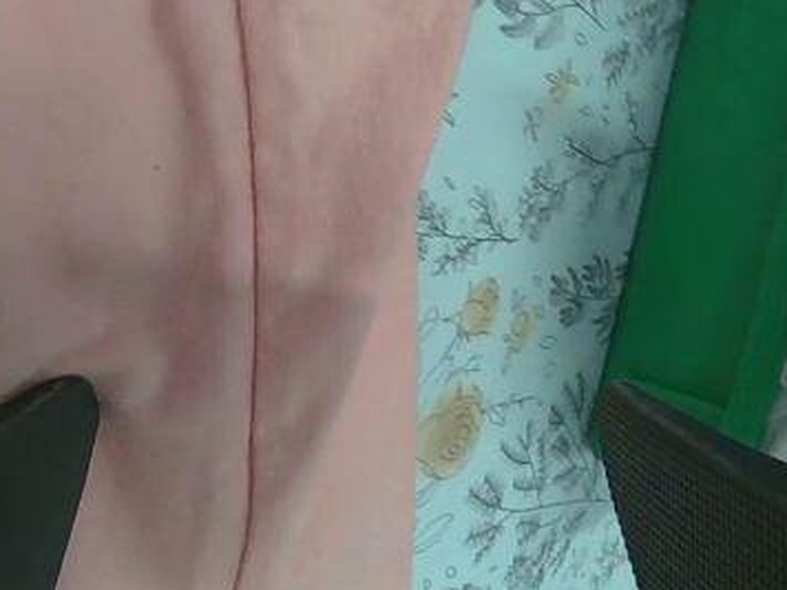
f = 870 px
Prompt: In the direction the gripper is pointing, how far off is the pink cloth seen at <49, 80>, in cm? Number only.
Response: 3.0

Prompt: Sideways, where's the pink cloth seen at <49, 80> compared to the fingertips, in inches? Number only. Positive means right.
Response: -1.8

